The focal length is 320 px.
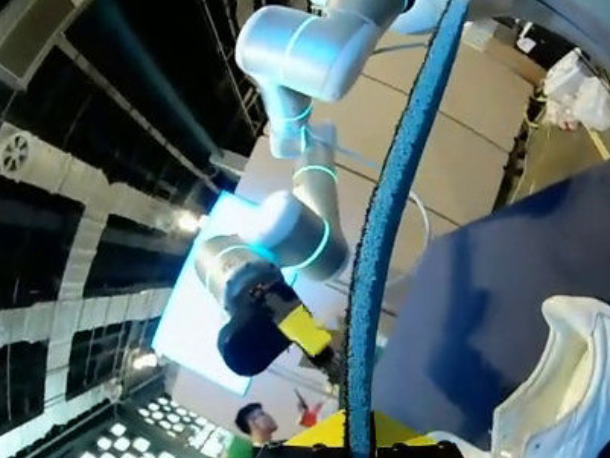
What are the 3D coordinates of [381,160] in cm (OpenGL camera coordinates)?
(53.5, 51.0, -227.1)

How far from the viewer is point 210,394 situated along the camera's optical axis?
2287 millimetres

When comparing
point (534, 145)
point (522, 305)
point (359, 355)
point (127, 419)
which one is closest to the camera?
point (359, 355)

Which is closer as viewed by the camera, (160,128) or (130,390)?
(160,128)

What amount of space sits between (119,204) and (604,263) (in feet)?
18.193

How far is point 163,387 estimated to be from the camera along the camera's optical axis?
5972 mm

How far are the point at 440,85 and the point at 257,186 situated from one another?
2.263m

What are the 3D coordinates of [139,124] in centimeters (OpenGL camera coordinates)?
(-268.4, 176.6, -449.7)

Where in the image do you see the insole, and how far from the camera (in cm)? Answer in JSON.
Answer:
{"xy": [381, 251], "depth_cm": 7.6}

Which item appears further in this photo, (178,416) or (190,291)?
(178,416)

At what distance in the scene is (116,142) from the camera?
4.214 meters

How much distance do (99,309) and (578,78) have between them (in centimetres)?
672.6

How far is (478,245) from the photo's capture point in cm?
64.8

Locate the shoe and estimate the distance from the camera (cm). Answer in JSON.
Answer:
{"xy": [560, 432], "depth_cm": 12.9}

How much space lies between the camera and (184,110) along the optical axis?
5.025 m

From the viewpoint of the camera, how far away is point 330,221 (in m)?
0.566

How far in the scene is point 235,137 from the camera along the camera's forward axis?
6.814 m

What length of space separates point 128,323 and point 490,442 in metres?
7.101

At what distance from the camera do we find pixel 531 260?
41.4 centimetres
